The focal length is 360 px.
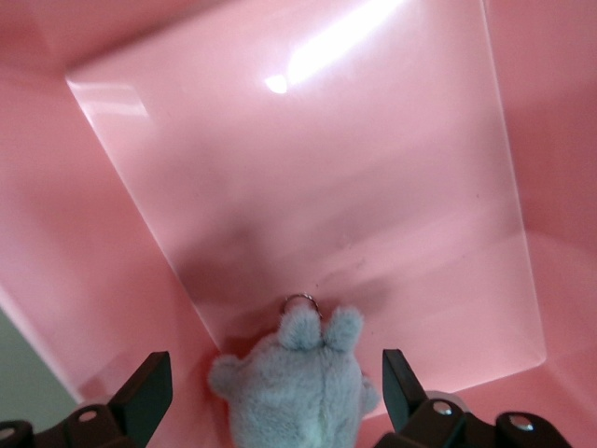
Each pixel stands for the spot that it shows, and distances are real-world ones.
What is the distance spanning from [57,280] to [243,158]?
111mm

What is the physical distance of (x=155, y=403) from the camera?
0.435 ft

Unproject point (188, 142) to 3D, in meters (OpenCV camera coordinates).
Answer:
(-0.064, -0.048, 0.206)

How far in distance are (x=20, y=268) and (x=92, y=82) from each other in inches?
4.16

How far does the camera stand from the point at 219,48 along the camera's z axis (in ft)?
0.62

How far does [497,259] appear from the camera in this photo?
0.24 m

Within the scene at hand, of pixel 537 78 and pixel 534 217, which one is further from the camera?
pixel 534 217

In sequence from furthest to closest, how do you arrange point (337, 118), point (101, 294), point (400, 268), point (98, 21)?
point (400, 268) → point (337, 118) → point (101, 294) → point (98, 21)

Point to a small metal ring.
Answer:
(300, 302)

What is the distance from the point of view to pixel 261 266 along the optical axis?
236mm

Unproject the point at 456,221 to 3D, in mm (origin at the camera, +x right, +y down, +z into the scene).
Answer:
(99, -2, 228)

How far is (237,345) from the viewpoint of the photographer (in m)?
0.26

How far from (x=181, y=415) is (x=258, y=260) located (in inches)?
4.04

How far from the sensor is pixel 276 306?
0.25 m

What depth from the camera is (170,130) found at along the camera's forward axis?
0.20 metres

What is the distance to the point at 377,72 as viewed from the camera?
0.642 feet

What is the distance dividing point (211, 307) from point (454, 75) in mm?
207

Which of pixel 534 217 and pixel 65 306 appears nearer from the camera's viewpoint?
pixel 65 306
